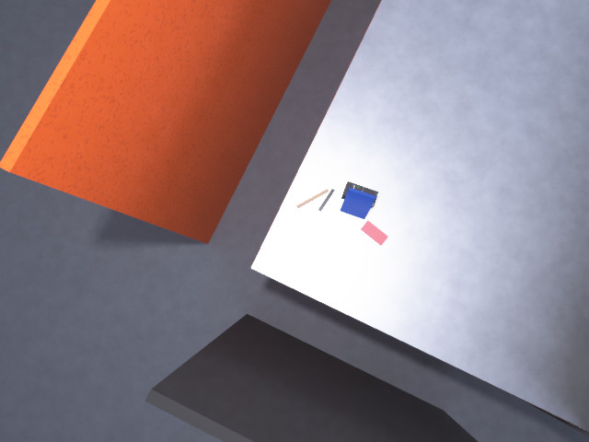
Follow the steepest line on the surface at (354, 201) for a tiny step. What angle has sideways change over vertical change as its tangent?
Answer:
32°.
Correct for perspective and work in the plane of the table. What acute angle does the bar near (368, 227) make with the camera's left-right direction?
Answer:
39°.
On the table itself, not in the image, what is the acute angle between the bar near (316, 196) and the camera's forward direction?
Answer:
61°.
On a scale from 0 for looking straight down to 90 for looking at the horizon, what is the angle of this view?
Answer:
8°.
